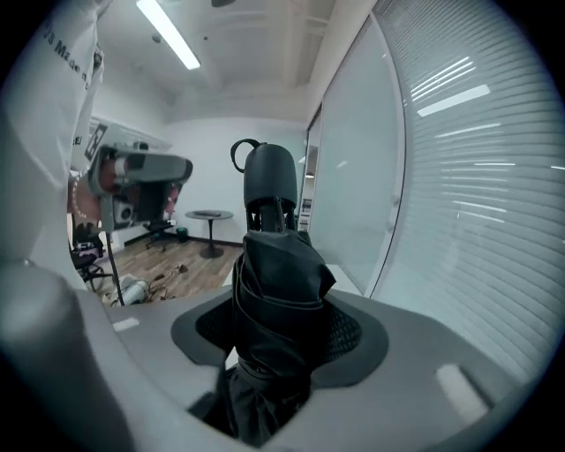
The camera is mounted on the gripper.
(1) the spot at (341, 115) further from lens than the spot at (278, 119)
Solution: No
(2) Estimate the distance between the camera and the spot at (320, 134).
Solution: About 139 cm.
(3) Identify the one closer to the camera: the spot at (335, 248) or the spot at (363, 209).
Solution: the spot at (363, 209)
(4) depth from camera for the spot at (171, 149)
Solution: Roughly 212 cm from the viewpoint.
